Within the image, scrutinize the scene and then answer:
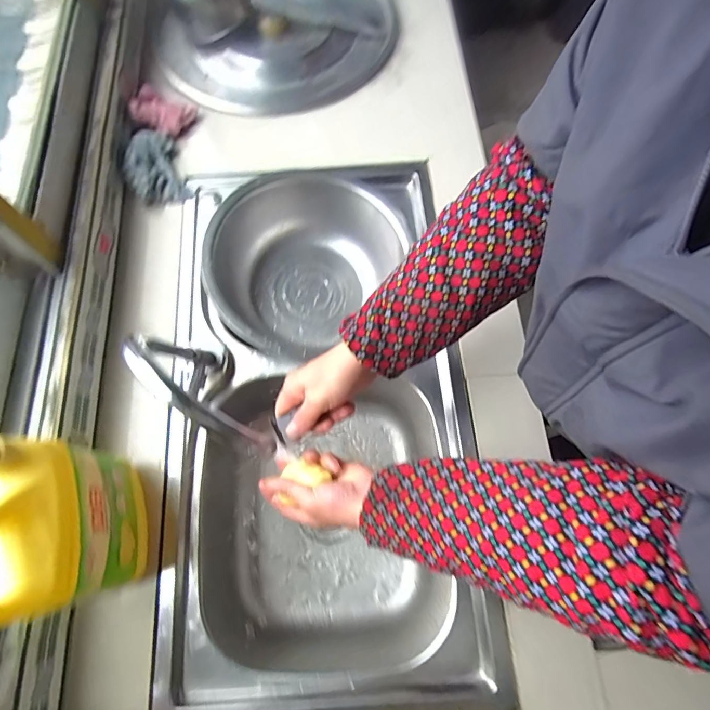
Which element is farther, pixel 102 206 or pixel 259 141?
pixel 259 141

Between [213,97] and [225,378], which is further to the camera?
[213,97]

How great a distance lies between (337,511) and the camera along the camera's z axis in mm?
414

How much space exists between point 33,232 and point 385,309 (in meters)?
0.431

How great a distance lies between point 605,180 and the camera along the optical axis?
23.2cm

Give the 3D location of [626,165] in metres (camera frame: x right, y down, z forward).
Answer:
(0.135, -0.094, 0.219)

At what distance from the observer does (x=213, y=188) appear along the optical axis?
2.262ft

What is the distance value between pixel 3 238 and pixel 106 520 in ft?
1.098

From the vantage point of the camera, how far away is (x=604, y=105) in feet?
0.782

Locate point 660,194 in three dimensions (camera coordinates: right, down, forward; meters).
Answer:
(0.149, -0.078, 0.214)

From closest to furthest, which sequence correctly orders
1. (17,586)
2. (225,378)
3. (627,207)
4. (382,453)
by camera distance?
(627,207)
(17,586)
(225,378)
(382,453)

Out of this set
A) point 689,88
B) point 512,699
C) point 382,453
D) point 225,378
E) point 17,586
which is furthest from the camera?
point 382,453

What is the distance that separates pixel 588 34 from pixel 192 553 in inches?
24.43

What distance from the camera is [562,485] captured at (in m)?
0.309

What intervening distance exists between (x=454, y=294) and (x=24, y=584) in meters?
0.424

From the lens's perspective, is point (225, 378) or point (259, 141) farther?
point (259, 141)

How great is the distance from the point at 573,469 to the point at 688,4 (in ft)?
0.876

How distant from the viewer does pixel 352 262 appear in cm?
75.0

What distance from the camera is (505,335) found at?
23.57 inches

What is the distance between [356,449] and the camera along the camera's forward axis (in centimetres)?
71.2

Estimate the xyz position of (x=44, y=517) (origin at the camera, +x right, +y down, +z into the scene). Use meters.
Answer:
(-0.255, 0.134, 0.324)

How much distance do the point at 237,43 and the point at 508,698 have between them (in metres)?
1.099

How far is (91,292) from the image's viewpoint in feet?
1.816
